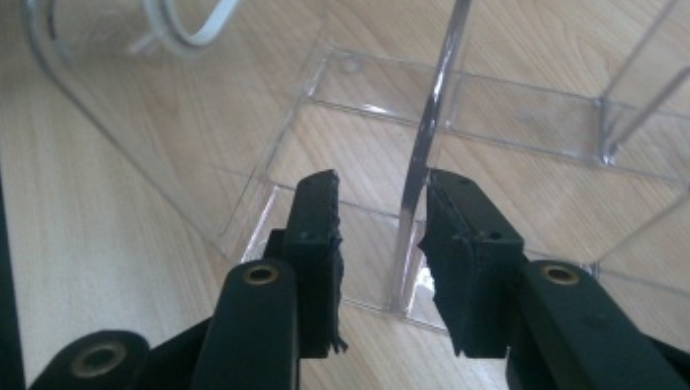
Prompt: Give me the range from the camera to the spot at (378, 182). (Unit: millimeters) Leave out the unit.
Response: 217

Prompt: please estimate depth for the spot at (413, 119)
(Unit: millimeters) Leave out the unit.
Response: 233

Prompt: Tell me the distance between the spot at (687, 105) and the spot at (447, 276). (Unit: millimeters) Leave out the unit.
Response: 223

